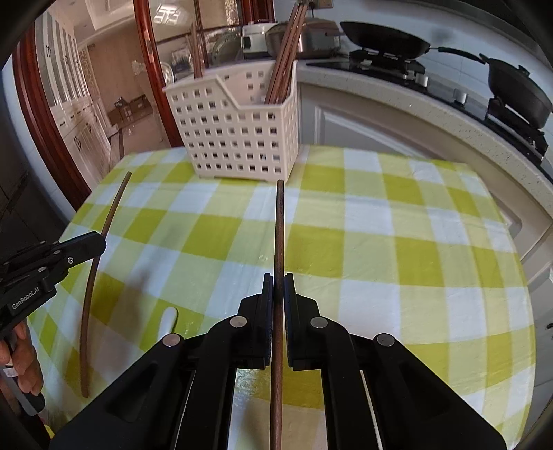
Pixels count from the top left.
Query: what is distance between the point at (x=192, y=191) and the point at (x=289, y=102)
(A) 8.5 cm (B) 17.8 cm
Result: B
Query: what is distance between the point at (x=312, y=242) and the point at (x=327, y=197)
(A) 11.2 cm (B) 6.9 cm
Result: B
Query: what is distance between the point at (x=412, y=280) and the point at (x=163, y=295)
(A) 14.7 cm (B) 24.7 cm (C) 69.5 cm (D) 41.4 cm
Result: B
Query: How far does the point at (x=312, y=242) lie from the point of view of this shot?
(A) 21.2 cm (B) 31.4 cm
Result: A
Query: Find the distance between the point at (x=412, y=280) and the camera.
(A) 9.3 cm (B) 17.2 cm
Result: B
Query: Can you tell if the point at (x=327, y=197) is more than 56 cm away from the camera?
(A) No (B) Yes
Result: A
